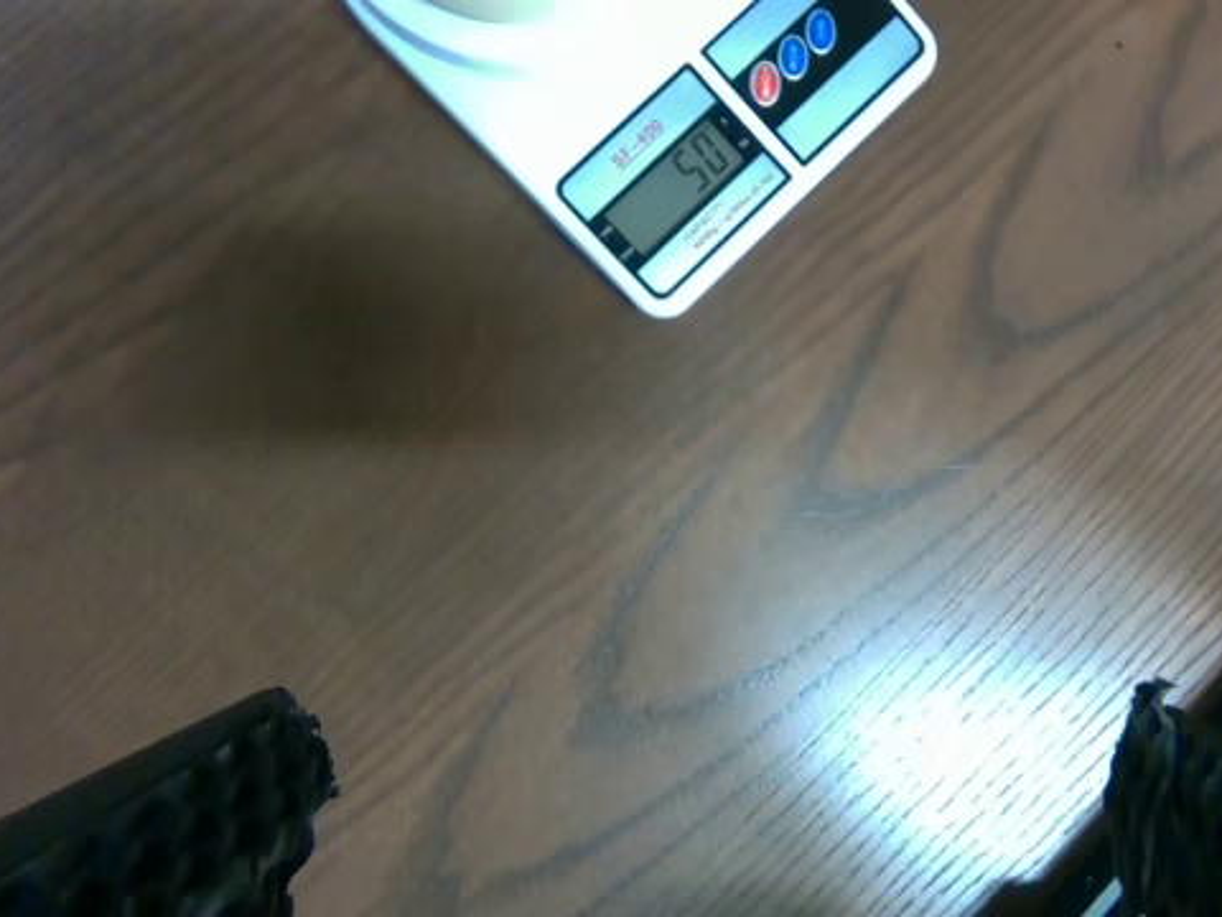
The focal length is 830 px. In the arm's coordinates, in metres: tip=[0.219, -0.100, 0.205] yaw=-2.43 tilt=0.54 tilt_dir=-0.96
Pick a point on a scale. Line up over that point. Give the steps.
Scale: pixel (670, 113)
Spot straight below the gripper: (688, 597)
Error right in the picture ≈ -0.009 m
Error up in the picture ≈ 0.174 m
Picture right, in the arm's axes = (cos(yaw), sin(yaw)) = (cos(-2.43), sin(-2.43)) = (-0.757, -0.653)
Picture up, in the arm's axes = (-sin(yaw), cos(yaw)) = (0.653, -0.757)
Move = error right * picture right + error up * picture up = -0.009 * (-0.757, -0.653) + 0.174 * (0.653, -0.757) = (0.120, -0.126) m
Goal = tip + move = (0.219, -0.100) + (0.120, -0.126) = (0.339, -0.226) m
Distance to move = sqrt(0.120^2 + (-0.126)^2) = 0.174 m
Lined up before the move (within 0.02 m)? 0.174 >= 0.02, so no
